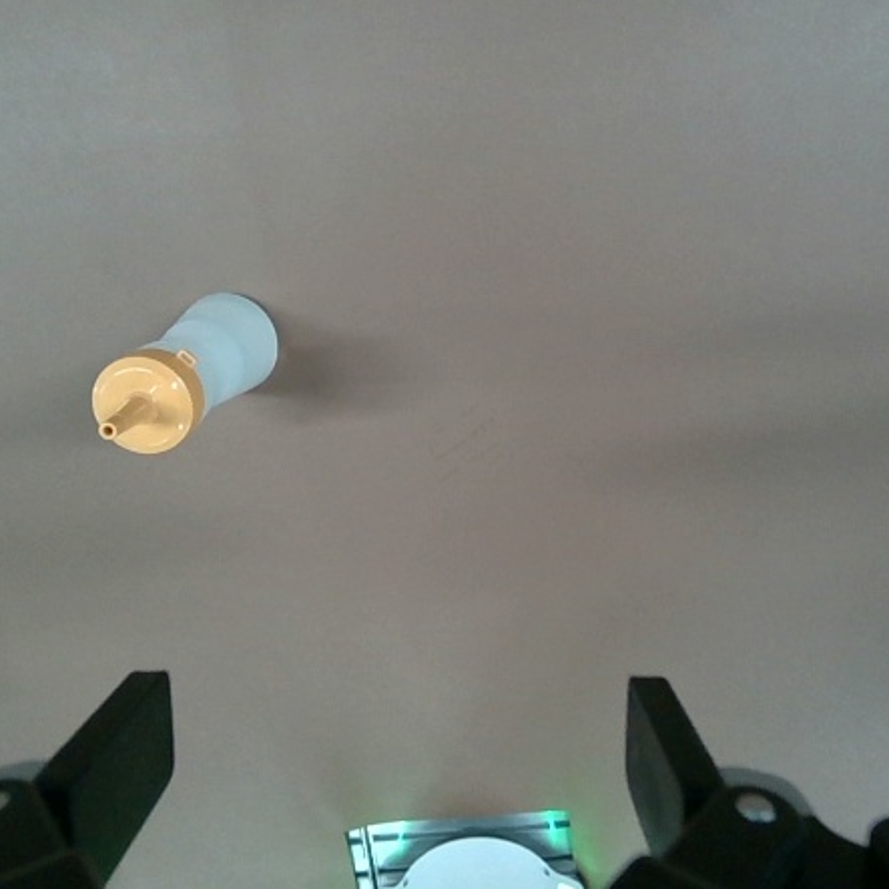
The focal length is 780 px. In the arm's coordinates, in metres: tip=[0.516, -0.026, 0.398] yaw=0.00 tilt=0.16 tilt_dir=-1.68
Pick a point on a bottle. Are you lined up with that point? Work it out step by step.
Bottle: at (217, 352)
Spot straight below the gripper: (444, 343)
Offset right in the image ≈ -0.129 m
Offset up in the image ≈ 0.015 m
Image right, in the arm's axes = (cos(yaw), sin(yaw)) = (cos(0.00), sin(0.00)) = (1.000, 0.000)
Image up, in the arm's axes = (-sin(yaw), cos(yaw)) = (0.000, 1.000)
Move = offset right * image right + offset up * image up = -0.129 * (1.000, 0.000) + 0.015 * (0.000, 1.000) = (-0.129, 0.015) m
New position = tip + move = (0.516, -0.026) + (-0.129, 0.015) = (0.387, -0.011) m
Distance to move = sqrt((-0.129)^2 + 0.015^2) = 0.130 m
Lined up (within 0.02 m)? 0.130 >= 0.02, so no
